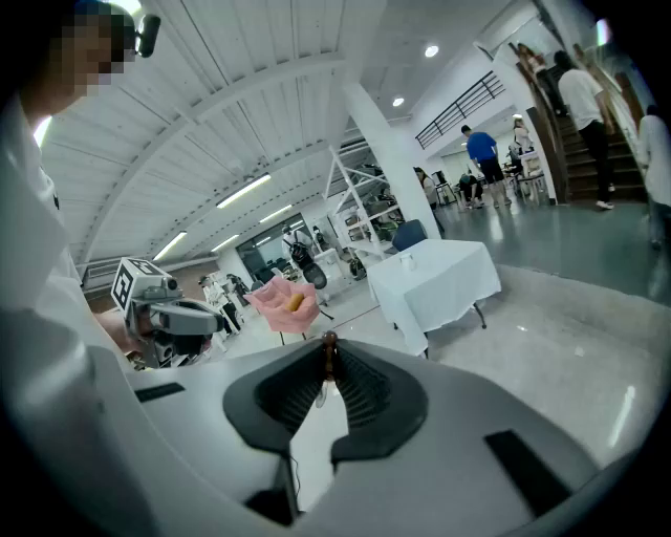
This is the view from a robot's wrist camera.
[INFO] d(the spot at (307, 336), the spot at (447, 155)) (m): 9.58
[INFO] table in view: YES
